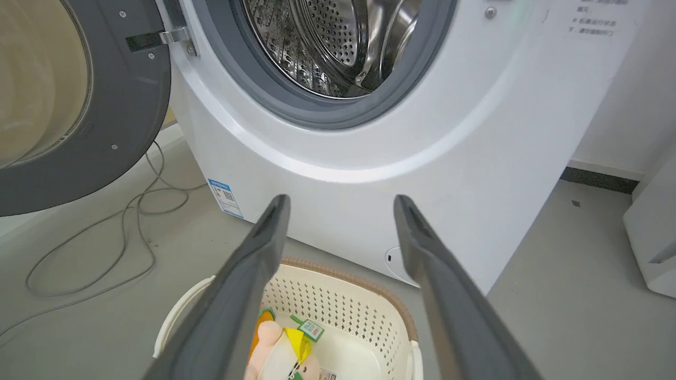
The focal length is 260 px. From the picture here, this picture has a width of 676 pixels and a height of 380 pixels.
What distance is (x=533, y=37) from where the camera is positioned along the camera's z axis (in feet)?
0.670

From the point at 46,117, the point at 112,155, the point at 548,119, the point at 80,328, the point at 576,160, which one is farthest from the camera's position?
the point at 576,160

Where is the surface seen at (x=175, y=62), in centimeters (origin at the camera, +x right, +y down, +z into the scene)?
(-25.8, -19.7, 40.6)

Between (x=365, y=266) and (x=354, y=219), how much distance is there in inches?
5.06

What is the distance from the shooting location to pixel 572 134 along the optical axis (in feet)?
0.745

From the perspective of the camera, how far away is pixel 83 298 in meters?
0.493

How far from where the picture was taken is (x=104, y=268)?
0.592m

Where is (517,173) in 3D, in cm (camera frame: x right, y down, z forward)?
(18.7, -1.3, 27.1)

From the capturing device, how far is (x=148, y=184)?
0.848m

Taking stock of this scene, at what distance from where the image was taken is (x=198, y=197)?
778 mm

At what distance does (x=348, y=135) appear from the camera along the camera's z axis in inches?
14.25

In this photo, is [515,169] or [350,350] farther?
[350,350]

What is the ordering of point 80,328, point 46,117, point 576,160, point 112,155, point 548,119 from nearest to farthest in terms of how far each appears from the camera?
point 548,119 < point 46,117 < point 112,155 < point 80,328 < point 576,160

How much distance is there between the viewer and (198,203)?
0.754m

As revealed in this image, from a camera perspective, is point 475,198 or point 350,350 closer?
point 475,198

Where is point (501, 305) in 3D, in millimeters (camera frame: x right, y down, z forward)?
(302, 221, 473)

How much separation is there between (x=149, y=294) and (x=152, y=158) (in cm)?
63.5

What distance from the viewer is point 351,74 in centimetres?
69.6

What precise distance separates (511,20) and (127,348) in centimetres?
72.3

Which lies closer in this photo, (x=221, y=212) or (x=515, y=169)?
(x=515, y=169)

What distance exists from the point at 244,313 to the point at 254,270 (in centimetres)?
1.3

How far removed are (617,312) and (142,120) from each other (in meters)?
0.876

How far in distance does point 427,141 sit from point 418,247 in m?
0.254
